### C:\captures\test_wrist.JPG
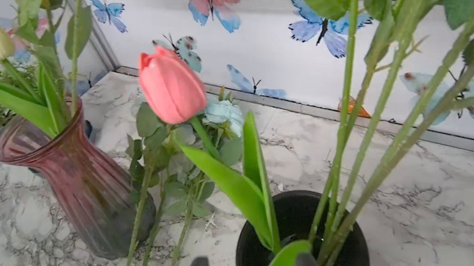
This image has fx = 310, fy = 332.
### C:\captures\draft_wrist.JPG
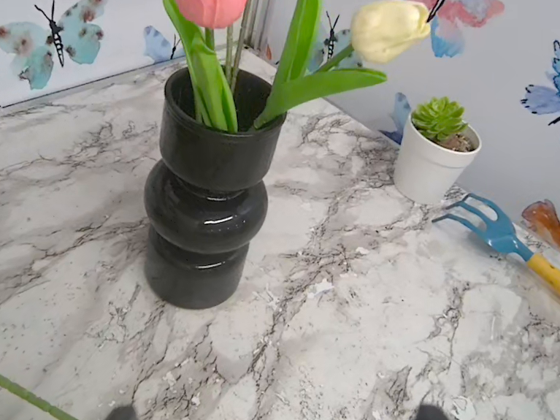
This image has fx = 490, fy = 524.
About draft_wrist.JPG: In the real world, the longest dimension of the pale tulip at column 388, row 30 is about 42 millimeters.
